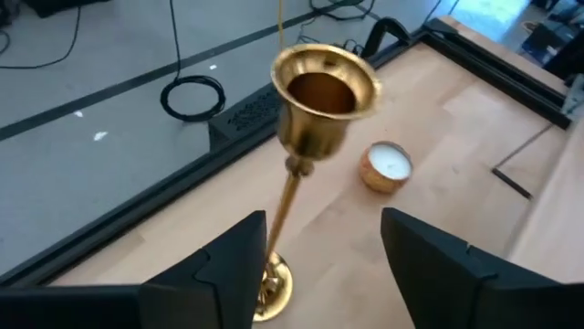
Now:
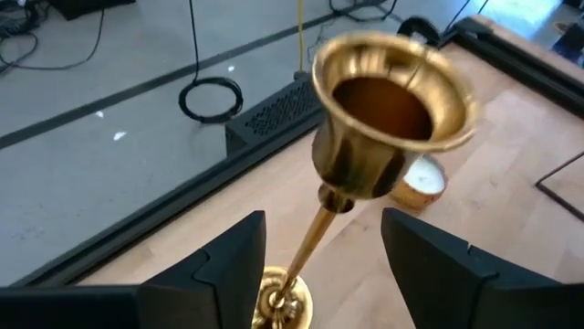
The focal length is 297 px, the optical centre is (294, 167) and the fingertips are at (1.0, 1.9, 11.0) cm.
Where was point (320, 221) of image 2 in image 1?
[288, 189]
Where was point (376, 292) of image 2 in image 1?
[349, 270]
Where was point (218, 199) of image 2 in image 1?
[204, 189]
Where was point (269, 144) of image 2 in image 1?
[251, 138]
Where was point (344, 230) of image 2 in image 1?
[320, 216]
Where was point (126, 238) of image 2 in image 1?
[117, 227]
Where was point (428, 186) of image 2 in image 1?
[396, 173]
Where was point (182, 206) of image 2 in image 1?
[169, 196]
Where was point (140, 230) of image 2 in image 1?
[129, 220]
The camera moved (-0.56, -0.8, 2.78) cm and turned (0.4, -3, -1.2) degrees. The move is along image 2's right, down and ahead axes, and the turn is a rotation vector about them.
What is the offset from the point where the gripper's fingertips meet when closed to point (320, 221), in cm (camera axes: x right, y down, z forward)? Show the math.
Same point in image 1: (288, 189)
Lens distortion: small
Without the rotation = (288, 189) rotated by (-0.4, 3, 1.2) degrees = (303, 191)
Parallax in y = 191 − 221 = -30 px
Pixels from centre = 191 − 167 = 24 px
Depth = (focal length × move down − pixels from centre × move ahead) / parallax = (297 × (-0.8) − 24 × 2.78) / (-30) = (-237.6 − 66.72) / (-30) = -304.32 / (-30) = 10.1 cm
Right of the camera = (x − centre x) × depth / focal length = (320 − 294) × 10.1 / 297 = 0.9 cm
Down from the camera = (y − centre y) × depth / focal length = (221 − 167) × 10.1 / 297 = 1.8 cm
Offset = (right, down, depth) − fingertips = (0.9, 1.8, 10.1) − (1.0, 1.9, 11.0) = (-0.1, -0.1, -0.9) cm
If I closed now, would that point be between the fingertips? yes
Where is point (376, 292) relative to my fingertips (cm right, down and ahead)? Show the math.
Same point in image 1: (349, 270)
Lens distortion: small, but there's too little parallax to triangulate reliably
Estimated depth ≈ 27.1 cm
Right of the camera ≈ 7.6 cm
Down from the camera ≈ 11.6 cm
Offset = (right, down, depth) − fingertips = (7.6, 11.6, 27.1) − (1.0, 1.9, 11.0) = (6.6, 9.7, 16.1) cm
If I closed now, would that point be between the fingertips? no
